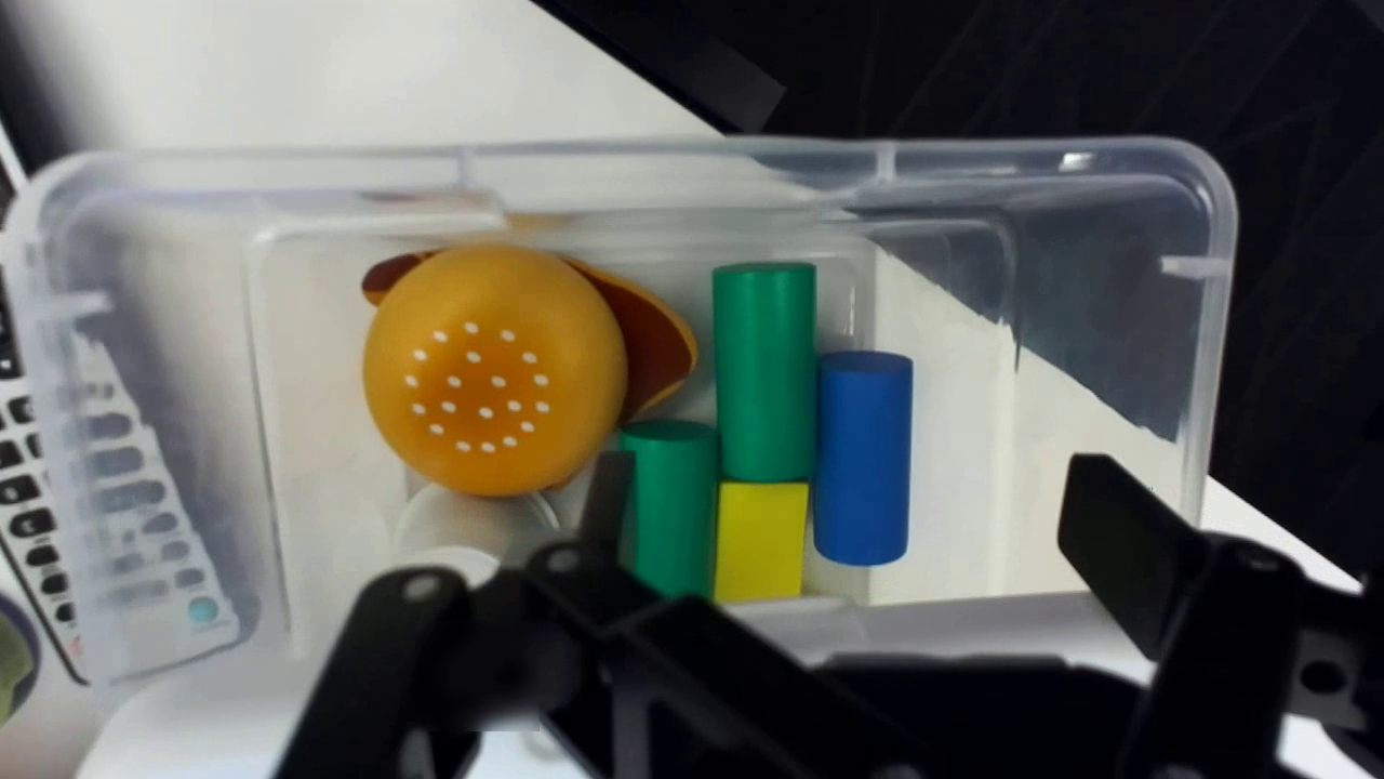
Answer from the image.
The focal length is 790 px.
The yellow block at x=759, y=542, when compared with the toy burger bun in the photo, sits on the right.
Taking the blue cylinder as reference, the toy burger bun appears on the left side in the photo.
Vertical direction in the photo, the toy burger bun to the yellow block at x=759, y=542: down.
